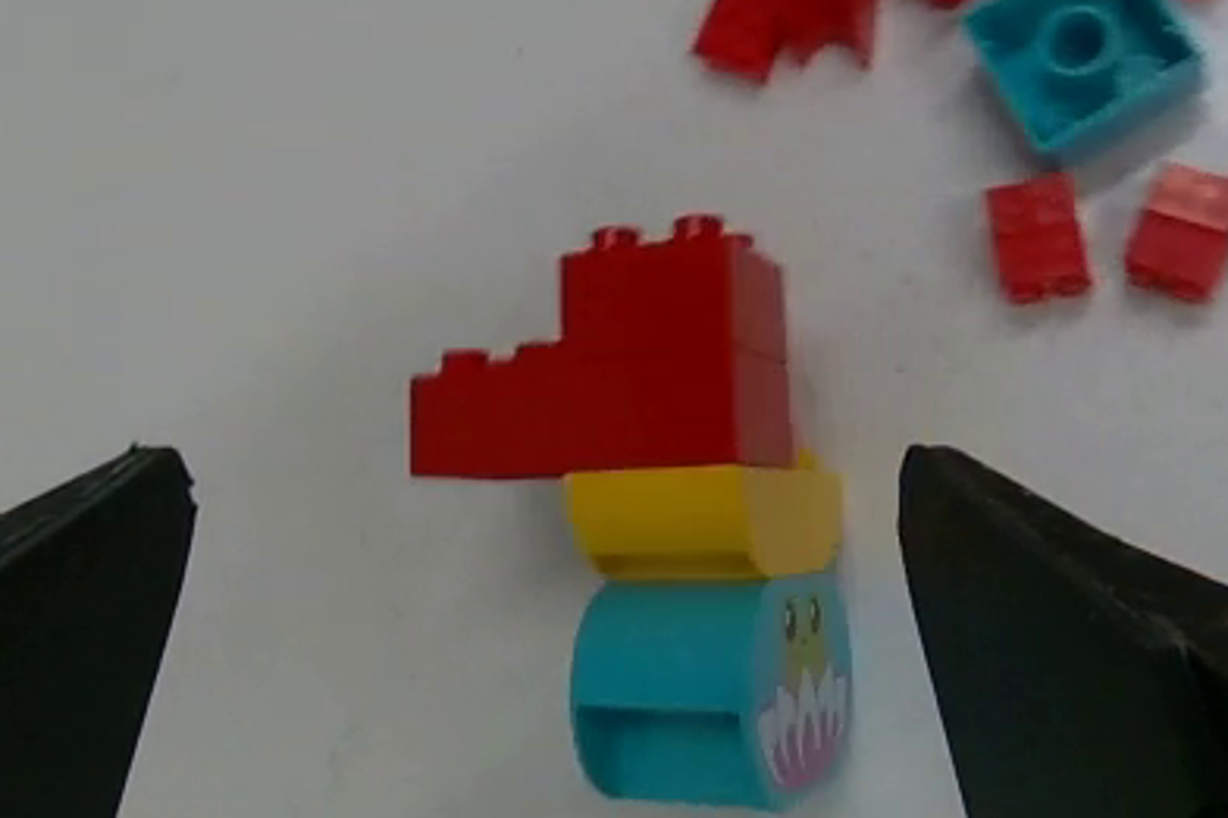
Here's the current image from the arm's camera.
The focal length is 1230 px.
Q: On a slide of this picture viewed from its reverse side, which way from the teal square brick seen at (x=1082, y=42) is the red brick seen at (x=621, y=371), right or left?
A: Right.
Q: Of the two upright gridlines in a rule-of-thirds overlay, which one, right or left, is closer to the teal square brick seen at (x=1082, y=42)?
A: Right.
